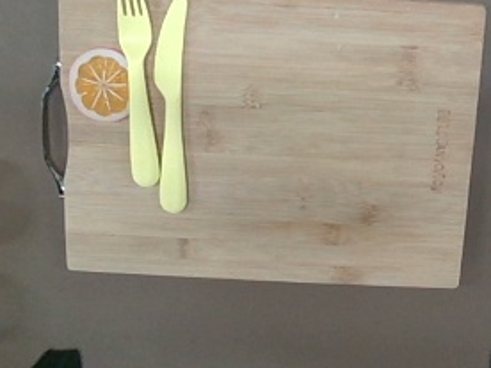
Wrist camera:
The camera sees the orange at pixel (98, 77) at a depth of 21.1 inches.
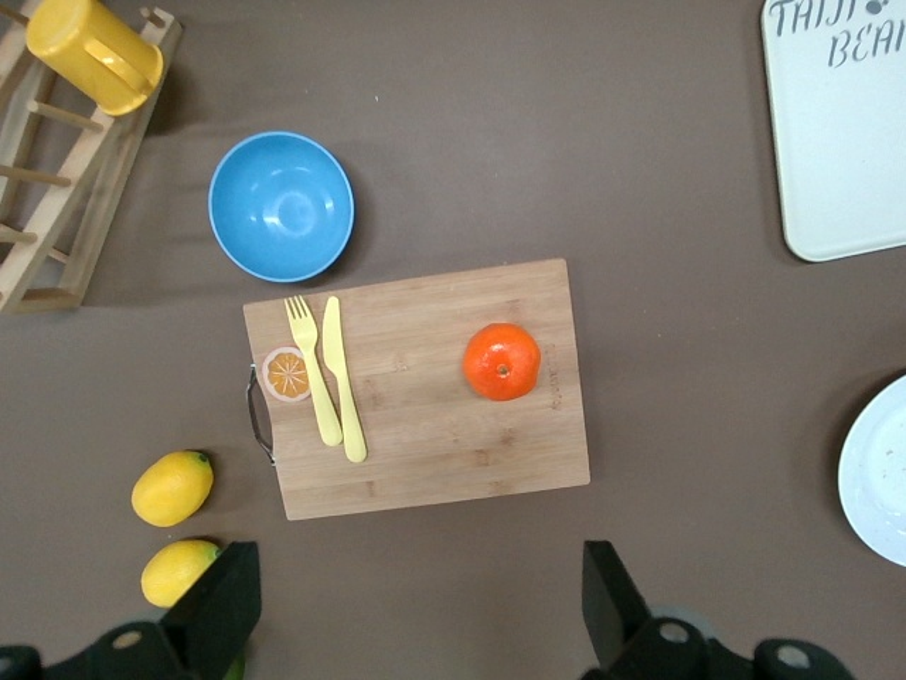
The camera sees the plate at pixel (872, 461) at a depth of 22.2 inches.
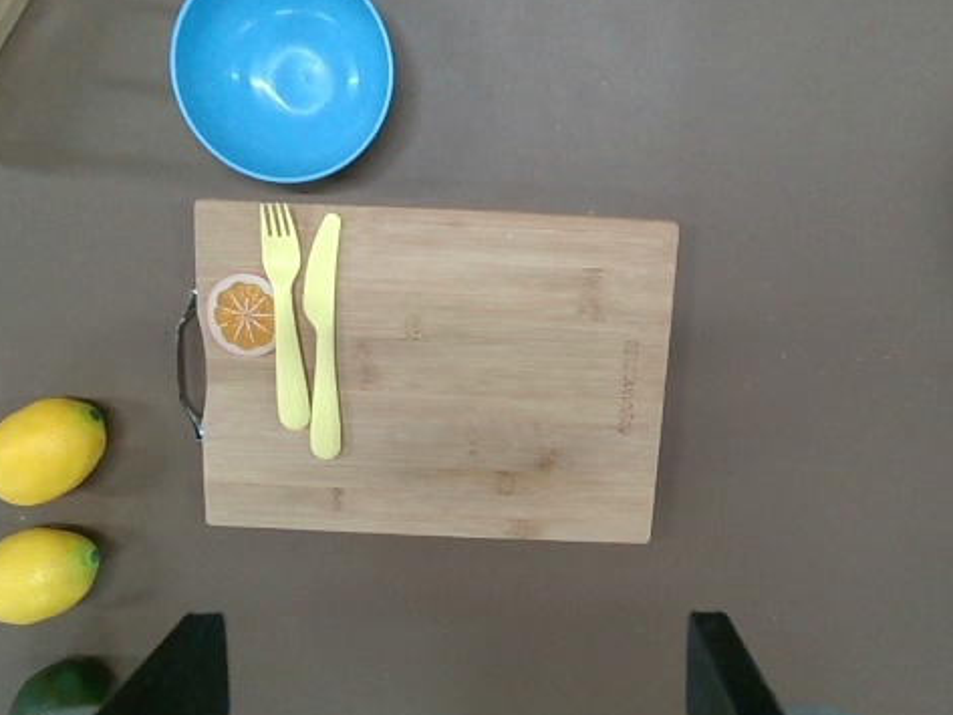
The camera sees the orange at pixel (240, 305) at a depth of 21.1 inches.
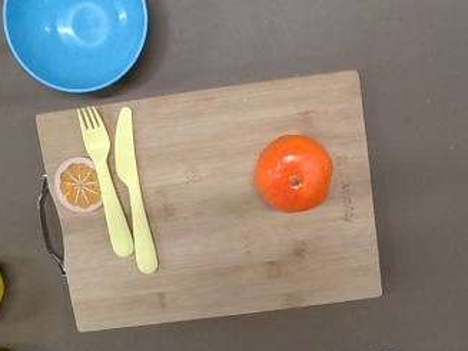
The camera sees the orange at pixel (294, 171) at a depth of 19.8 inches.
